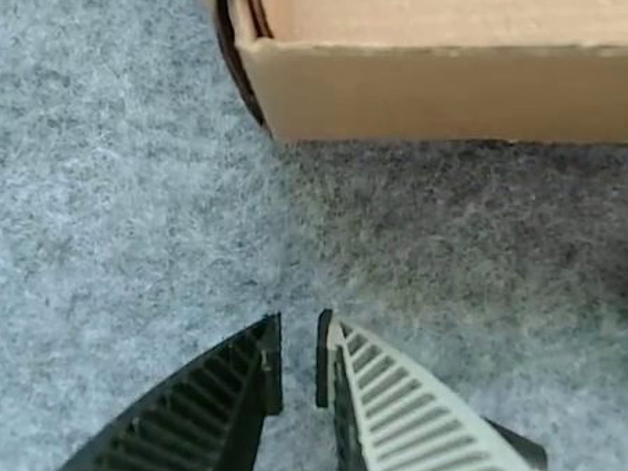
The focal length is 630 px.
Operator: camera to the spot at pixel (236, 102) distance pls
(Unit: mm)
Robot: Estimated at 127 mm.
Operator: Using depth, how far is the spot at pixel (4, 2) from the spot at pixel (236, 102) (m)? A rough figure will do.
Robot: roughly 0.05 m
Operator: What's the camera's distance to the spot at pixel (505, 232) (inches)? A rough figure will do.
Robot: Depth: 5 in.
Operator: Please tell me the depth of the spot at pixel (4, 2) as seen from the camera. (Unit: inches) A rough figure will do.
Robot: Looks like 5 in.
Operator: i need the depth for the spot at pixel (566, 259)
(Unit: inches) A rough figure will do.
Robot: Around 5 in.
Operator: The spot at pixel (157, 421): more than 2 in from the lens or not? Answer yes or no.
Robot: yes
